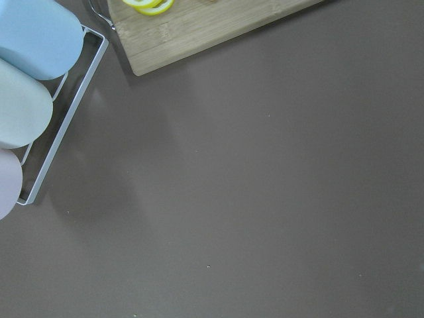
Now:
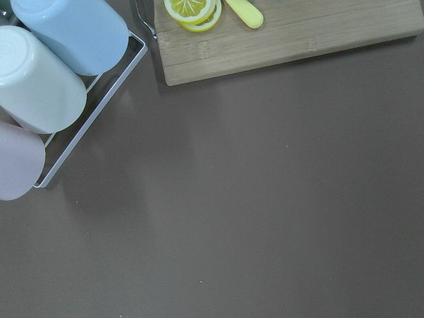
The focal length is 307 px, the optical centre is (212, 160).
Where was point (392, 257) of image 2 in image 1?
[392, 206]
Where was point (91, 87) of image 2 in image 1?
[59, 92]
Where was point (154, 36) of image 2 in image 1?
[112, 27]
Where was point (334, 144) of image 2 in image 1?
[315, 105]
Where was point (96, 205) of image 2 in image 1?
[88, 211]
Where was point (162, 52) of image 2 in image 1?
[124, 42]
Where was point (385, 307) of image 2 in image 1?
[393, 257]
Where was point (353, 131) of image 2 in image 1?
[332, 88]
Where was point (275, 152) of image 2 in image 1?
[258, 123]
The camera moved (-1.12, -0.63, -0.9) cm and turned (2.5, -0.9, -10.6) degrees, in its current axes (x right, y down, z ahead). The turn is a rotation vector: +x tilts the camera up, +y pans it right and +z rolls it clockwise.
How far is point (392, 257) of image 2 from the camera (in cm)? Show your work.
Match in image 1: (392, 206)
Lens distortion: small
Corrected for the turn = (392, 206) rotated by (-2.5, 0.9, 10.6) degrees = (387, 254)
Parallax in x = 387 - 392 = -5 px, too small to triangulate
Depth by eye ≈ 38.3 cm
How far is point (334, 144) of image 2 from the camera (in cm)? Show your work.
Match in image 1: (315, 105)
Lens distortion: small
Corrected for the turn = (315, 105) rotated by (-2.5, 0.9, 10.6) degrees = (327, 139)
Parallax in x = 327 - 334 = -7 px, too small to triangulate
Depth by eye ≈ 39.1 cm
